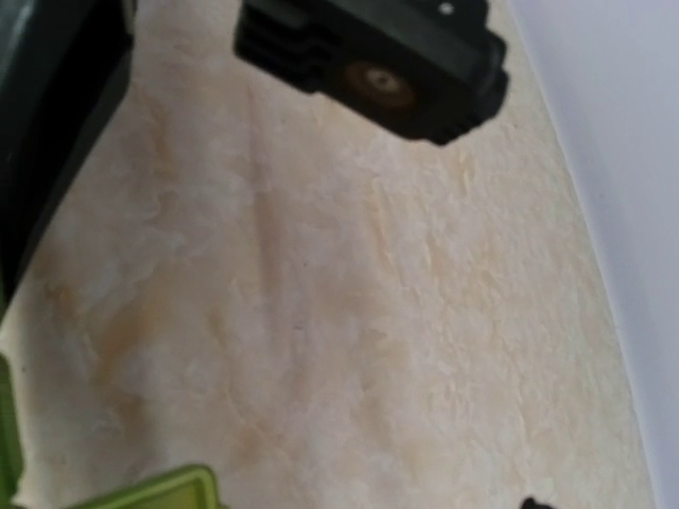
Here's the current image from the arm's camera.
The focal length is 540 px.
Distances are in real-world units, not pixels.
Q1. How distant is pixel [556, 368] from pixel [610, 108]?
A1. approx. 32.2 cm

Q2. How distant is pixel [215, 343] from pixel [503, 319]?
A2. approx. 24.1 cm

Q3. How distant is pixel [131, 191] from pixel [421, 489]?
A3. approx. 23.2 cm

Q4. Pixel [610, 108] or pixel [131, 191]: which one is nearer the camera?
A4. pixel [131, 191]

